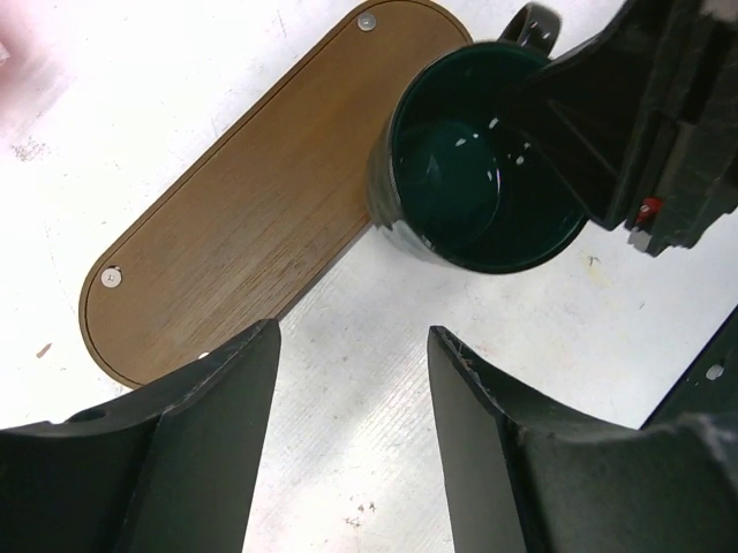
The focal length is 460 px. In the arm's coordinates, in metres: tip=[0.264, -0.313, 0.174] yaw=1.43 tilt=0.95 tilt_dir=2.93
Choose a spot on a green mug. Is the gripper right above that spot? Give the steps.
Green mug: pixel (462, 192)
Where the gripper would land: (338, 322)
Offset right in the picture ≈ 0.065 m
Offset up in the picture ≈ 0.072 m
Picture right, in the arm's axes = (cos(yaw), sin(yaw)) = (cos(1.43), sin(1.43)) = (0.140, 0.990)
Picture up, in the arm's axes = (-sin(yaw), cos(yaw)) = (-0.990, 0.140)
Move = offset right × picture right + offset up × picture up = 0.065 × (0.140, 0.990) + 0.072 × (-0.990, 0.140) = (-0.062, 0.074) m
Goal = tip + move = (0.264, -0.313) + (-0.062, 0.074) = (0.202, -0.239) m
Length of the move = √((-0.062)² + 0.074²) = 0.097 m
Lined up (within 0.02 m)? 0.097 ≥ 0.02, so no
